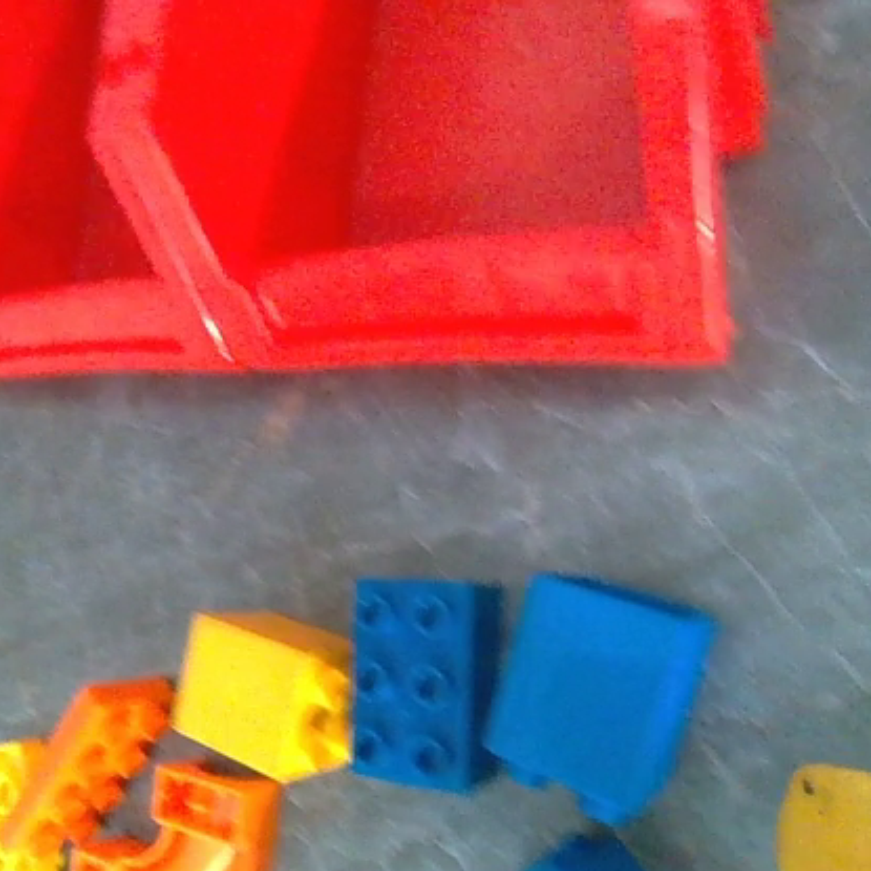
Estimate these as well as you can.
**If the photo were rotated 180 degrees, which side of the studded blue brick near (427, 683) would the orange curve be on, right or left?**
right

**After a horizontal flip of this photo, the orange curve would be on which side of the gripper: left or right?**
right

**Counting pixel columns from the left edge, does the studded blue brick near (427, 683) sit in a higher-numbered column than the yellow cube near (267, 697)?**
yes

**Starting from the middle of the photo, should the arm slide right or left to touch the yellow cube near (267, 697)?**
left

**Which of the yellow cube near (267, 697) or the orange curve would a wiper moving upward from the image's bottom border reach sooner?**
the orange curve

